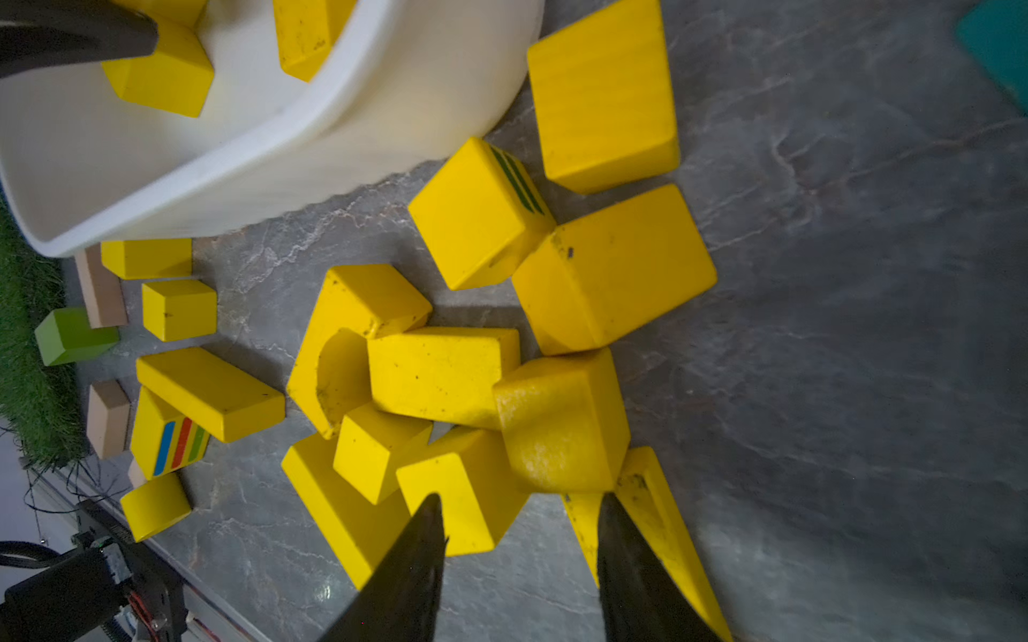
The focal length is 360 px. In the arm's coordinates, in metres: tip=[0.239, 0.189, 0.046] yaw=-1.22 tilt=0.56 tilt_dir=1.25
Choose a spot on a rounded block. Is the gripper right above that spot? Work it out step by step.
Rounded block: pixel (560, 423)
Spot straight below the gripper: (529, 501)
Error right in the image ≈ 0.009 m
Error up in the image ≈ 0.023 m
Image right, in the arm's axes = (cos(yaw), sin(yaw)) = (cos(-1.22), sin(-1.22)) = (0.344, -0.939)
Image up, in the arm's axes = (-sin(yaw), cos(yaw)) = (0.939, 0.344)
Move = error right · image right + error up · image up = 0.009 · (0.344, -0.939) + 0.023 · (0.939, 0.344) = (0.025, -0.001) m
New position = tip + move = (0.239, 0.189) + (0.025, -0.001) = (0.264, 0.188) m
Length of the move = √(0.025² + (-0.001)²) = 0.025 m
Lined up (within 0.02 m)? 0.025 ≥ 0.02, so no
